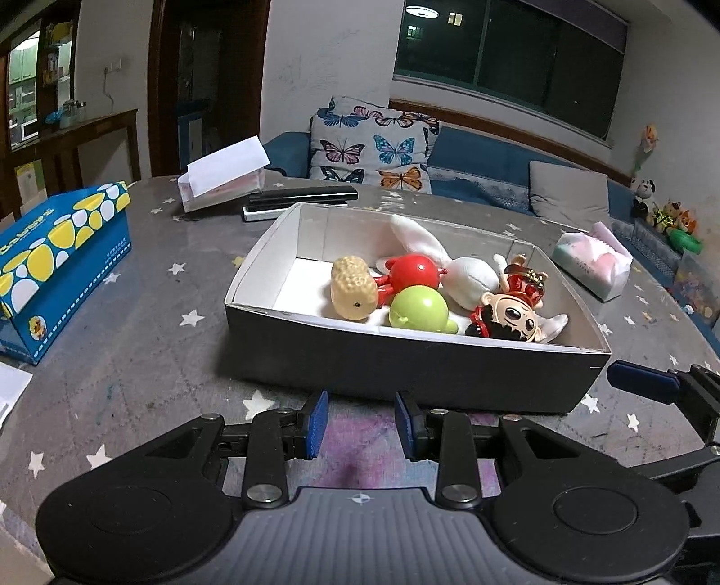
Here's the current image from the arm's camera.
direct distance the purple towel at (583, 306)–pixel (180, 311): Not in this picture.
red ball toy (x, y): (414, 272)
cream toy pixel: (353, 287)
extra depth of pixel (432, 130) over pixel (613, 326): 1188 mm.
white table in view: No.
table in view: Yes.
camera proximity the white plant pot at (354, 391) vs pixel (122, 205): Not visible.
